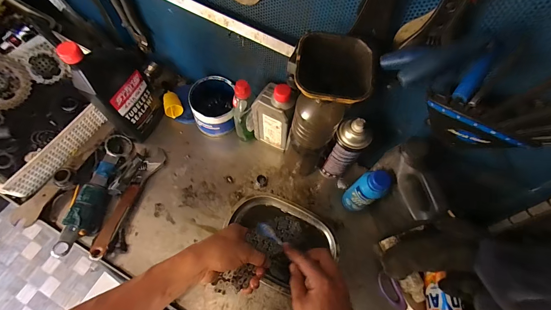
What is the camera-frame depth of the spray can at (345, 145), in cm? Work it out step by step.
Edge pixels: (365, 121), (321, 173)
Real size across the line of sight ≈ 12.9 cm
Size in the image = √((365 − 321)² + (173 − 121)²) = 68 px
Focal length ≈ 280 px
Depth = focal length × real size ÷ size in the image = 280 × 12.9 ÷ 68 = 53.1 cm
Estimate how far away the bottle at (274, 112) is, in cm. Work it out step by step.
Edge pixels: (285, 83), (270, 146)
Real size across the line of sight ≈ 13.1 cm
Size in the image = √((285 − 270)² + (146 − 83)²) = 65 px
Depth = focal length × real size ÷ size in the image = 280 × 13.1 ÷ 65 = 56.4 cm
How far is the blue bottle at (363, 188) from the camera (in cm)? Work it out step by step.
Edge pixels: (342, 205), (390, 174)
Real size across the line of sight ≈ 10.5 cm
Size in the image = √((390 − 342)² + (205 − 174)²) = 57 px
Depth = focal length × real size ÷ size in the image = 280 × 10.5 ÷ 57 = 51.6 cm
